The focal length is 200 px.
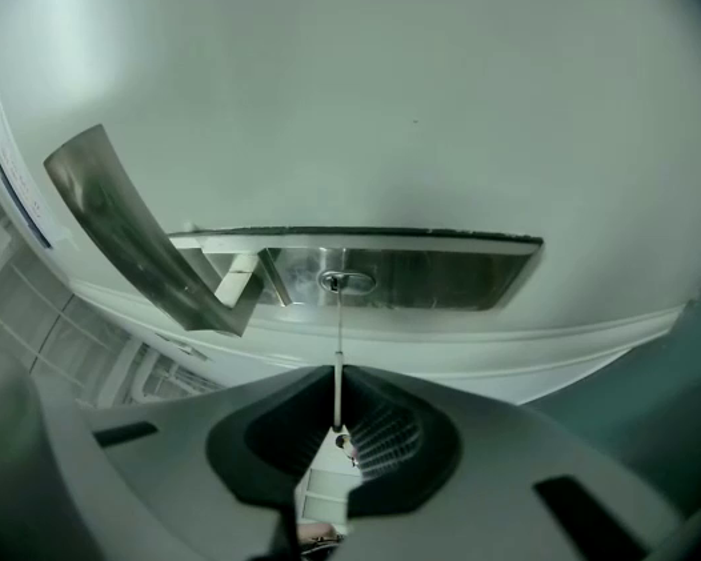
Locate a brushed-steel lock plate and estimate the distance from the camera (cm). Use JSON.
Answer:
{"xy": [445, 275], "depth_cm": 11.8}

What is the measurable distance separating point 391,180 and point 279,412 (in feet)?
0.351

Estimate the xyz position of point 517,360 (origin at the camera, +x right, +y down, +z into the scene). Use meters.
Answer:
(0.230, 0.112, 0.225)

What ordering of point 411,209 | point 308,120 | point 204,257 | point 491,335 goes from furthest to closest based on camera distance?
point 491,335 → point 204,257 → point 411,209 → point 308,120

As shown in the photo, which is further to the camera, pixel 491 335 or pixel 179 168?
pixel 491 335

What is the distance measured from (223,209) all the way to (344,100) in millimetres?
94

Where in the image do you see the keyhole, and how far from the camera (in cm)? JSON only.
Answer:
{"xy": [345, 283], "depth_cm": 13.1}

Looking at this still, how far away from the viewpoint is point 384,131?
0.232 feet

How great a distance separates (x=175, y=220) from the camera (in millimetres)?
117

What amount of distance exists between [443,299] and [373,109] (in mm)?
122

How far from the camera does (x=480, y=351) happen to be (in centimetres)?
22.0

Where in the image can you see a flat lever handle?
(132, 229)

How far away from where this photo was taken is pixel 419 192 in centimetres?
9.0

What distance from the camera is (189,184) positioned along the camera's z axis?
9.4 centimetres

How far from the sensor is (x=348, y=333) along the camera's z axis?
0.222 metres

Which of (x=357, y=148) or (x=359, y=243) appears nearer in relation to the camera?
(x=357, y=148)

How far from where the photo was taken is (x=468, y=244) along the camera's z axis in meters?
0.102

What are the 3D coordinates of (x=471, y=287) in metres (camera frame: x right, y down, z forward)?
(0.080, 0.005, 0.124)

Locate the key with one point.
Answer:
[339,389]

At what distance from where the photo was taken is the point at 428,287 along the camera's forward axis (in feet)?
0.420

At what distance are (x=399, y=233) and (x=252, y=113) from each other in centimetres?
9.3
